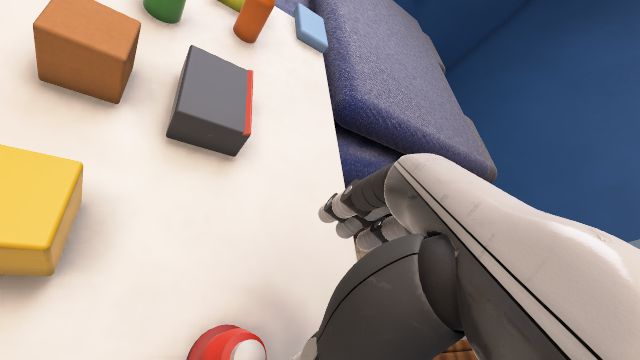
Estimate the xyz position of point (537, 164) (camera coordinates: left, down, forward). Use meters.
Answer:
(-1.417, -0.101, 1.870)

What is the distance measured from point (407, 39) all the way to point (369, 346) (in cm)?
173.0

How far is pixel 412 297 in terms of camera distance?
0.093 metres

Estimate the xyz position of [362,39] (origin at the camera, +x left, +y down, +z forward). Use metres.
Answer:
(-0.170, -0.562, 1.149)

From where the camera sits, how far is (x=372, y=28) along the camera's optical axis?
50.88 inches

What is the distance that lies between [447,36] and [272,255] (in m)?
2.582

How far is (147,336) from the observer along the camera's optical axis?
281mm

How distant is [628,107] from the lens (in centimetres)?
157.7

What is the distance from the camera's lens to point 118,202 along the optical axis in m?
0.323

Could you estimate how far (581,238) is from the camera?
0.231 feet

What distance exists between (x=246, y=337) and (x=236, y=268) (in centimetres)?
10.6

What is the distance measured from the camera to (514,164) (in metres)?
1.984

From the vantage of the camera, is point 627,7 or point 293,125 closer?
point 293,125

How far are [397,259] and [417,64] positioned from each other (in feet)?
5.029

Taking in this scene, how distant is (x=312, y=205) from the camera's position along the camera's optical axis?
494mm

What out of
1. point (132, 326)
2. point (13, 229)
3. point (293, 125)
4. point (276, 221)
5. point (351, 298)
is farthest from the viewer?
point (293, 125)

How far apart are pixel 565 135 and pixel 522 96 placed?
422mm

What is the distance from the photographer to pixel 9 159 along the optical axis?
0.725ft

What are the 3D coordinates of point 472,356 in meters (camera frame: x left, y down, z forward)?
(-0.435, 0.503, 0.818)

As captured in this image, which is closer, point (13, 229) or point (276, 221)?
point (13, 229)

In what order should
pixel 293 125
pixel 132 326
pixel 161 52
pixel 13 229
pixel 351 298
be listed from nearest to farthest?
pixel 351 298 → pixel 13 229 → pixel 132 326 → pixel 161 52 → pixel 293 125

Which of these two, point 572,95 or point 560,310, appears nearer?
point 560,310

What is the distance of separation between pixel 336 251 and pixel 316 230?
0.159 ft
